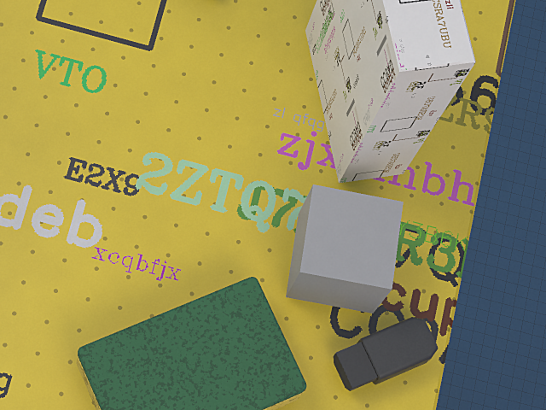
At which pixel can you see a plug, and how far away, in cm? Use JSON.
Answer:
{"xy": [386, 354], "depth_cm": 84.6}

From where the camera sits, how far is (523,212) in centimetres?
178.6

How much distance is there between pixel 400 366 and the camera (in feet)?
2.77

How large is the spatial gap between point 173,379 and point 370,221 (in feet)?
0.43

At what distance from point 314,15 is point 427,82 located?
14.5cm

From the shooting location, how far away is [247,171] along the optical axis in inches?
34.89

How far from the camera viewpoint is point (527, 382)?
1.72 m

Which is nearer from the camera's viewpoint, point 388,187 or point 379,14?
point 379,14

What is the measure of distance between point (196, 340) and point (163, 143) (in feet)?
0.40

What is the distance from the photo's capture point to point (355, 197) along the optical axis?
2.748 ft

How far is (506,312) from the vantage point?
1745mm

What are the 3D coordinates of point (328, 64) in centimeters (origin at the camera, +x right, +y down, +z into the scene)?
(3.1, -7.7, 87.5)

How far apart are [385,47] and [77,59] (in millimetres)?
210

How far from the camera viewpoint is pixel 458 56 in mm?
750

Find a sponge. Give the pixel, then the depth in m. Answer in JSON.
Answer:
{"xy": [196, 358], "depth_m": 0.820}

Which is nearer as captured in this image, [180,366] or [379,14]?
[379,14]

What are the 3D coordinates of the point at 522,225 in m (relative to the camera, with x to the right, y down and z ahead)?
(0.280, 0.023, 1.781)

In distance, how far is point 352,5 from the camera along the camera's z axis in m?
0.81
